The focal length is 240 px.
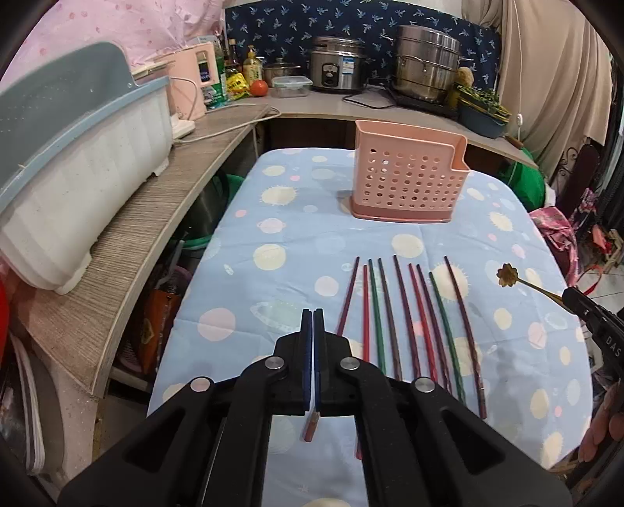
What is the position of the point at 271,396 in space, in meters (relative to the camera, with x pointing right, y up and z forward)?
(-0.013, -0.045, 0.065)

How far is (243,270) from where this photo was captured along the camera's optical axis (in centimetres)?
31.5

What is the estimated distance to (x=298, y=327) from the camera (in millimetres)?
264

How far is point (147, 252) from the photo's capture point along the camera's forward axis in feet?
0.82

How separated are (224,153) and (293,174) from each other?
147 millimetres

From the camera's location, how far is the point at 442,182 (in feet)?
1.04

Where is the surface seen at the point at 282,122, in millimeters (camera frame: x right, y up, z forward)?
(-111, 477, 780)

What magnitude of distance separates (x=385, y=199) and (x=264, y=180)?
0.24 meters

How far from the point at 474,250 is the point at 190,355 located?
44.0cm

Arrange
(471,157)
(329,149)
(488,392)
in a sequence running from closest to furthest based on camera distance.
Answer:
1. (488,392)
2. (329,149)
3. (471,157)

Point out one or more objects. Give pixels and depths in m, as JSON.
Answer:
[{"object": "dark red chopstick", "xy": [348, 296], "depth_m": 0.290}]

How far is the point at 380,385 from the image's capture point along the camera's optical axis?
0.214 feet

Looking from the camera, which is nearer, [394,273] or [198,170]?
[394,273]

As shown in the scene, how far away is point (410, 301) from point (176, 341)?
29.6 cm

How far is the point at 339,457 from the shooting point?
0.553 ft

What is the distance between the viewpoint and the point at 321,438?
7.22 inches

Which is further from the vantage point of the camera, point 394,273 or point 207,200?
point 207,200

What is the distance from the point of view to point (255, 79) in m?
0.86
